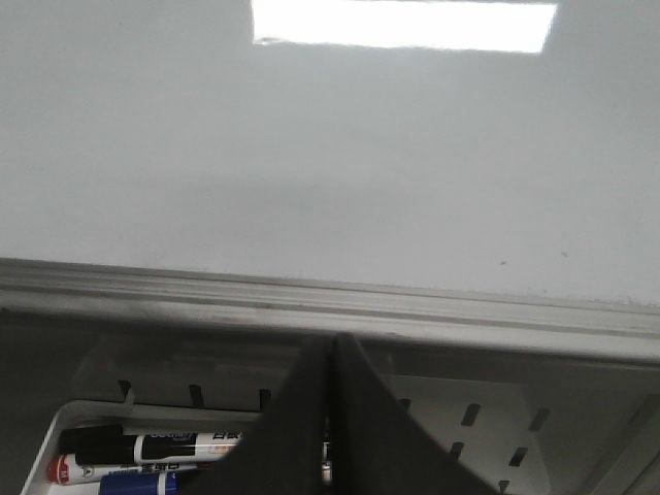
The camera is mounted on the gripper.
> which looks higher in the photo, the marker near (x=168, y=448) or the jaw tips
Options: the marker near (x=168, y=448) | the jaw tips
the jaw tips
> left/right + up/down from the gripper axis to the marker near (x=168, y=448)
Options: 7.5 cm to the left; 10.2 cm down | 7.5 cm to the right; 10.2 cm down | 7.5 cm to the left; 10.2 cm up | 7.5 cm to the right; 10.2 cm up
7.5 cm to the left; 10.2 cm down
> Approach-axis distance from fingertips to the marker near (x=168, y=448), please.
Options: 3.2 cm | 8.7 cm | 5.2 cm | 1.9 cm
8.7 cm
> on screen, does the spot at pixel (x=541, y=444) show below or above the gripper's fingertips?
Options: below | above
below
